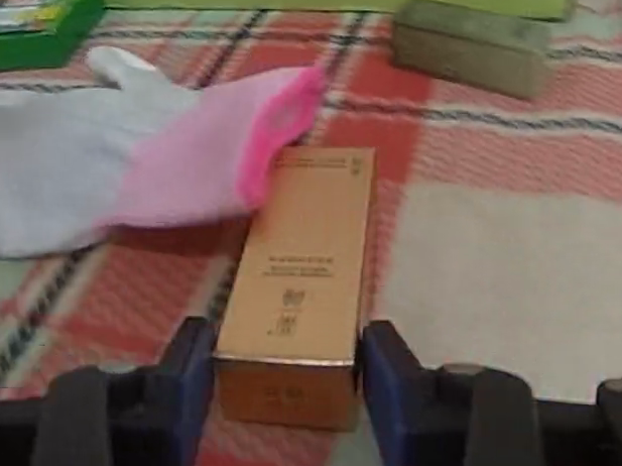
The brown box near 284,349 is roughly 0.026 meters across.
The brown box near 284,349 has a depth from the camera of 0.135 meters.
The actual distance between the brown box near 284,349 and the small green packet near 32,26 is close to 0.254 meters.
